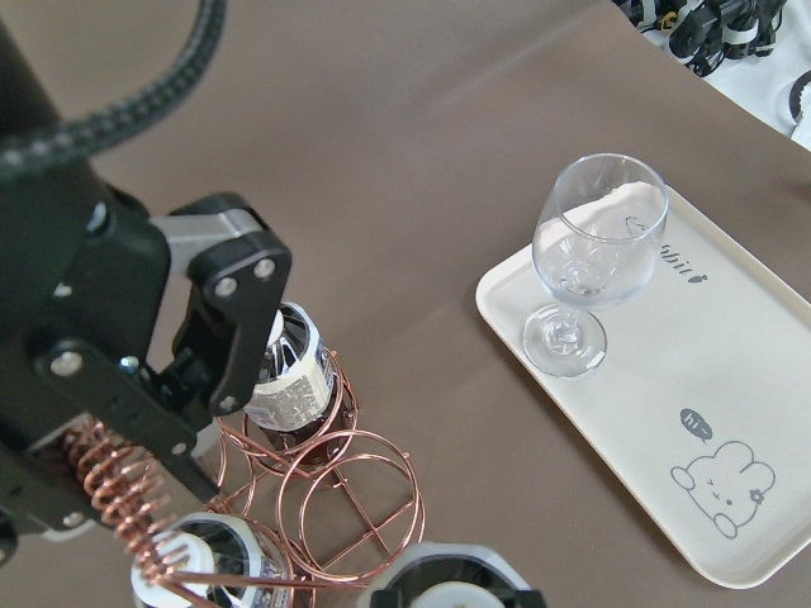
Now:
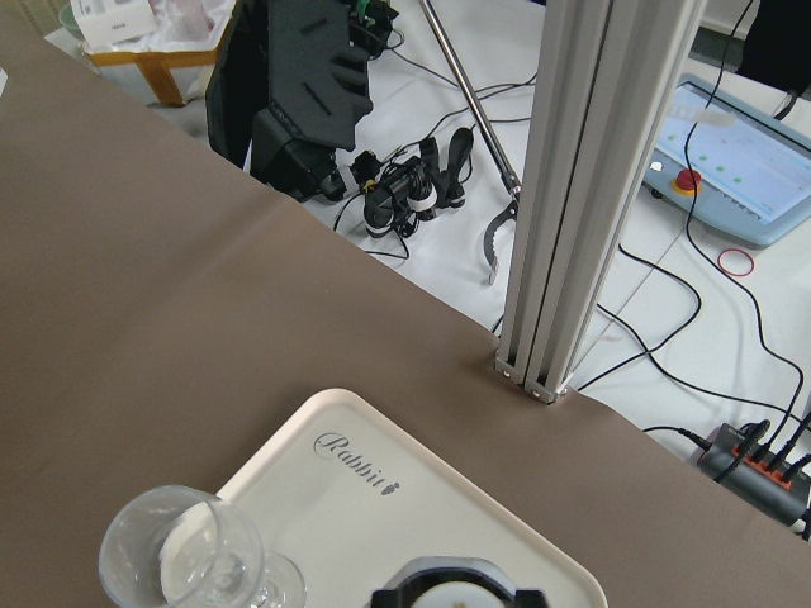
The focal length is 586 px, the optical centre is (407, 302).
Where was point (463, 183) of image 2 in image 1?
[775, 31]
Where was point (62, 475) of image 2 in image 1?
[380, 204]
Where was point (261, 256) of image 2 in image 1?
[573, 53]
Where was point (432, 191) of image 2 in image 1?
[755, 25]
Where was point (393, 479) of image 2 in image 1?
[701, 271]
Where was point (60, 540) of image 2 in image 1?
[378, 253]
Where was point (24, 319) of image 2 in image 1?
[343, 71]
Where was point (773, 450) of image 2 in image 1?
out of view
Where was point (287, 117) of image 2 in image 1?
out of view
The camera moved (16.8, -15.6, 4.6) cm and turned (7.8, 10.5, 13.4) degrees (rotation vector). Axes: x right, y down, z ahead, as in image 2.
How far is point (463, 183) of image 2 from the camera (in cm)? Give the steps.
Match in image 1: (775, 31)
Lens distortion: small
Corrected for the turn = (775, 31) rotated by (-7.8, -10.5, -13.4) degrees = (572, 84)
Parallax in x = 572 - 463 = 109 px
Pixels from centre = 572 - 407 = 165 px
Depth = (focal length * move right - pixels from centre * move ahead) / parallax = (586 * 16.8 - 165 * 4.6) / 109 = (9844.8 - 759) / 109 = 9085.8 / 109 = 83.4 cm
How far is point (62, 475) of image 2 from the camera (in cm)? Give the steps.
Match in image 1: (380, 204)
Lens distortion: small
Corrected for the turn = (380, 204) rotated by (-7.8, -10.5, -13.4) degrees = (259, 304)
Parallax in x = 259 - 62 = 197 px
Pixels from centre = 259 - 407 = -148 px
Depth = (focal length * move right - pixels from centre * move ahead) / parallax = (586 * 16.8 - (-148) * 4.6) / 197 = (9844.8 - (-680.8)) / 197 = 10525.6 / 197 = 53.4 cm
